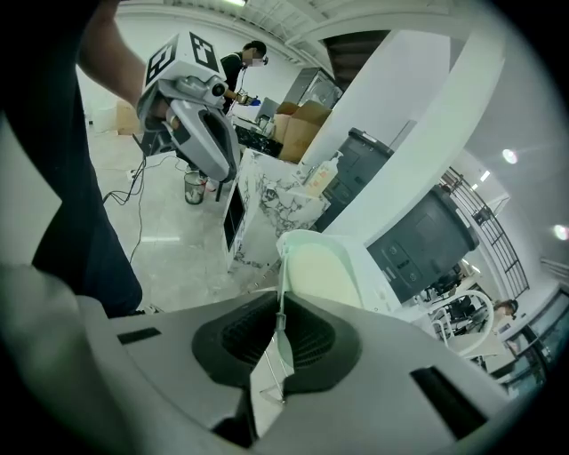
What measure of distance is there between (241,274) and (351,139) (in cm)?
146.6

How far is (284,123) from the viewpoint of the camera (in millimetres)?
1210

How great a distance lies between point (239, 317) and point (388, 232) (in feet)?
3.23

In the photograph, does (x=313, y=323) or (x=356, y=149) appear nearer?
(x=313, y=323)

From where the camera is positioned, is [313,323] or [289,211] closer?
[313,323]

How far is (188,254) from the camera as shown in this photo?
91.4cm

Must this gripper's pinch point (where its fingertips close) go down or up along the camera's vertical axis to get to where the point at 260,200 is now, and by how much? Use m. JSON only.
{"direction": "up", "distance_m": 0.163}

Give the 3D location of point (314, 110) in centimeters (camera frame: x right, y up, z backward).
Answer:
(27.7, 107.9, -101.3)

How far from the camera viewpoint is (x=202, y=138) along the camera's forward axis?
4.13 inches

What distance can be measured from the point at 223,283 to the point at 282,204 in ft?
2.45

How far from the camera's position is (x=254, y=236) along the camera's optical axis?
2.448 ft

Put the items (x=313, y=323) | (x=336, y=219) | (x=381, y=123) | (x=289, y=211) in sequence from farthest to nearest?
(x=381, y=123)
(x=336, y=219)
(x=289, y=211)
(x=313, y=323)

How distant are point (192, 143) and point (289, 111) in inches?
67.72

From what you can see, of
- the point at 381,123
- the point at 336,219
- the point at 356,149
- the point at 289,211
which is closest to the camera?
the point at 289,211

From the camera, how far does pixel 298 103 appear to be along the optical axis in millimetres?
1482

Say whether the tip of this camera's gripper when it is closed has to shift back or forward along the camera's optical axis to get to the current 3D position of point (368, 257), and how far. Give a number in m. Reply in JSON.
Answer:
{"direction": "forward", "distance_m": 0.473}

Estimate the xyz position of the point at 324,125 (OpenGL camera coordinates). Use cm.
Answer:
(38.8, 98.9, -111.7)

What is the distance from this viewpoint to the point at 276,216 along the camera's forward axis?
68.7cm

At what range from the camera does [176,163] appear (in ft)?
4.90

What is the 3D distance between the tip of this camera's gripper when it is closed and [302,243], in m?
0.06

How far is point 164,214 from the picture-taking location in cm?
99.4

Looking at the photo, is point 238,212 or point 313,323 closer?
point 313,323

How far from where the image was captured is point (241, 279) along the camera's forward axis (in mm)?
993

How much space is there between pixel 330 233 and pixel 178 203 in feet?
4.72

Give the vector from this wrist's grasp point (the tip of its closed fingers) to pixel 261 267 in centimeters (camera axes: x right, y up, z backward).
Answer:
(-19.2, -31.4, -102.8)

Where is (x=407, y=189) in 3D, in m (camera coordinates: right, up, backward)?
(0.544, 0.160, -0.461)

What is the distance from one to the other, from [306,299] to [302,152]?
160.0 centimetres
